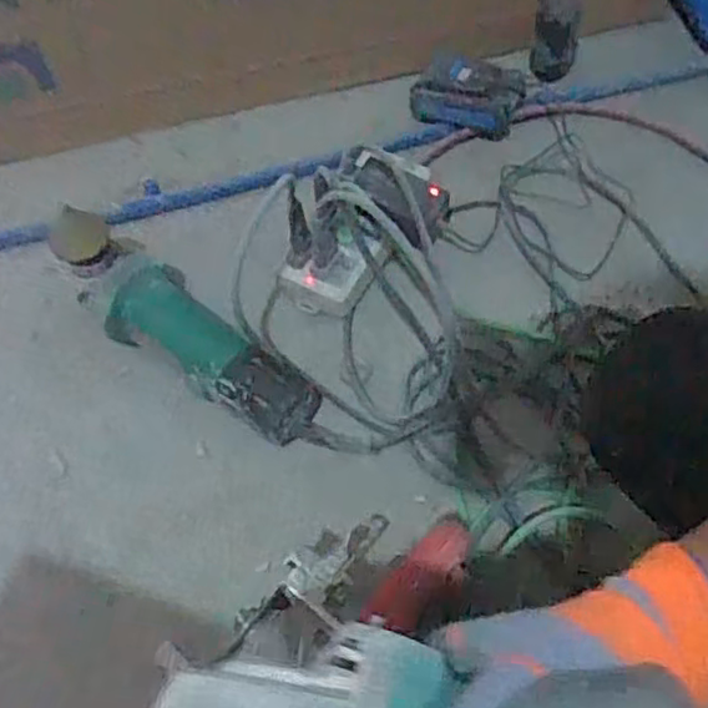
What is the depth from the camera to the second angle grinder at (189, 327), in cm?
64.6
